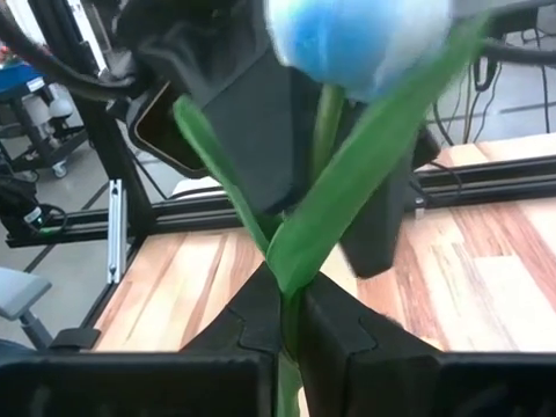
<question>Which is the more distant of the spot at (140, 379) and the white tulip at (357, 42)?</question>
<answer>the white tulip at (357, 42)</answer>
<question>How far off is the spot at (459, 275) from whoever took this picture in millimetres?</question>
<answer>425 millimetres</answer>
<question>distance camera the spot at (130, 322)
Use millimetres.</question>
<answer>445 millimetres</answer>
